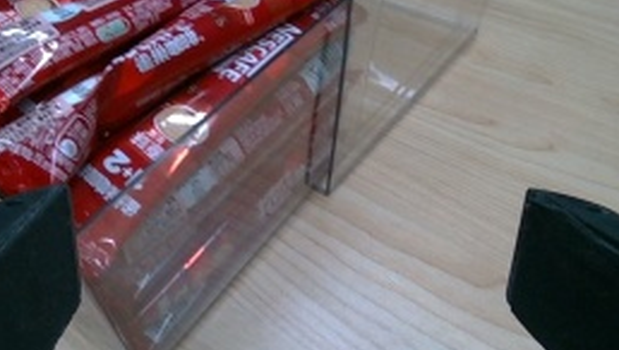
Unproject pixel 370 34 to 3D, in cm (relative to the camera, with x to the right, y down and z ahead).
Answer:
(2.4, -5.6, 21.5)

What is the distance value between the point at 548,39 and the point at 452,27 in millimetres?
99

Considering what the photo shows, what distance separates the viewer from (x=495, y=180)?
0.277 meters

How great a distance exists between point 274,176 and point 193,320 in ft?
0.218

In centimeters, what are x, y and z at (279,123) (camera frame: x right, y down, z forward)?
(-1.2, -1.9, 19.5)

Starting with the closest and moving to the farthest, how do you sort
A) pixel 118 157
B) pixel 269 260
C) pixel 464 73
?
pixel 118 157 → pixel 269 260 → pixel 464 73

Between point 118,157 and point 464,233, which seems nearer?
point 118,157

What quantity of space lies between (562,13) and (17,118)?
378 mm

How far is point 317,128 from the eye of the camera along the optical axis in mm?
223

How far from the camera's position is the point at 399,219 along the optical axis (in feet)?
0.837

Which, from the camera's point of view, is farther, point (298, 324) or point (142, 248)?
point (298, 324)

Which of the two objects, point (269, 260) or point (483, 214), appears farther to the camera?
point (483, 214)

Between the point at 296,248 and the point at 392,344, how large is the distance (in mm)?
59

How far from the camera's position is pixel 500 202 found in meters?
0.267

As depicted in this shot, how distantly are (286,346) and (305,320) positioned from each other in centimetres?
1.4

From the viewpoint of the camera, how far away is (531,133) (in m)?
0.305

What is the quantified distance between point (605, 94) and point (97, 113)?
0.303 metres

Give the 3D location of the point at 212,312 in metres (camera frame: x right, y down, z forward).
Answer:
(-0.041, 0.058, 0.213)

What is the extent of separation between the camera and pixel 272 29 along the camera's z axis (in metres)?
0.190

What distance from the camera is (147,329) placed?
0.174 m

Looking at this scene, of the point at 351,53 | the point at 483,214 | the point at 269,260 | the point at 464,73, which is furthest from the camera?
the point at 464,73

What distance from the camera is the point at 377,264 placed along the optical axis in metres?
0.236

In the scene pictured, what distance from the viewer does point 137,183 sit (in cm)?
14.7
